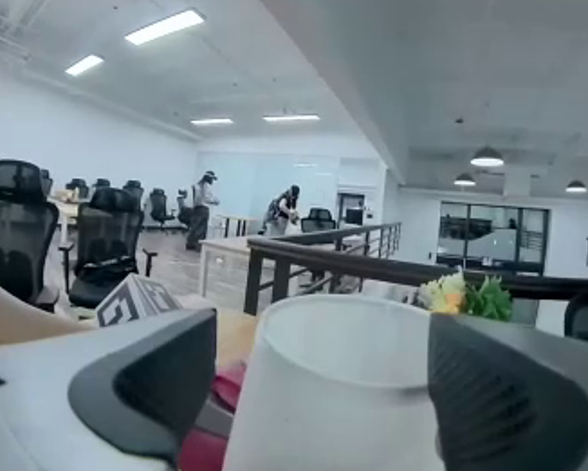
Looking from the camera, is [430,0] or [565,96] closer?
[430,0]

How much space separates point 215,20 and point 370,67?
7.438 ft

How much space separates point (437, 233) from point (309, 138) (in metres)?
3.774

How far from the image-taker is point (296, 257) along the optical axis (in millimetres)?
1163

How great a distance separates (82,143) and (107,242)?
13.060 feet

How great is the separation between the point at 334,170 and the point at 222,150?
2.647 m

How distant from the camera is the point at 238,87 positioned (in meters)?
4.858

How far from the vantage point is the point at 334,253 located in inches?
44.01

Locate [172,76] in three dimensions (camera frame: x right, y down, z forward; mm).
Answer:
(-2455, -2956, 4549)

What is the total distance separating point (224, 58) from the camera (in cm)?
379.6

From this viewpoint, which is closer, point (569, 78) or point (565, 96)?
point (569, 78)

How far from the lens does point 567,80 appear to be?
237.1cm

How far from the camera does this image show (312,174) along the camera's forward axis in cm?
547.0

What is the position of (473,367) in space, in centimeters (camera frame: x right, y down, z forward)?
(4.9, 4.0, 6.7)

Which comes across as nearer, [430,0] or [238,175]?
[430,0]

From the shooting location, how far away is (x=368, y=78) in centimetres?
210.7

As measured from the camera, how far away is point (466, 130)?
16.017 feet

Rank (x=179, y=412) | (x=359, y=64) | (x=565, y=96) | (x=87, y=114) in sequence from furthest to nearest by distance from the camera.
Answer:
(x=87, y=114), (x=565, y=96), (x=359, y=64), (x=179, y=412)

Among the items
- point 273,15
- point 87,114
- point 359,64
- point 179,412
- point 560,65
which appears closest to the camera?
point 179,412

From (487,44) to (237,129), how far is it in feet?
16.849

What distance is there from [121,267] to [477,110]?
5.671 meters

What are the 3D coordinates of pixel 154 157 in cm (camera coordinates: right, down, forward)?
(-317.6, -162.6, 570.1)

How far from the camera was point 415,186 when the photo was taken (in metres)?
6.120
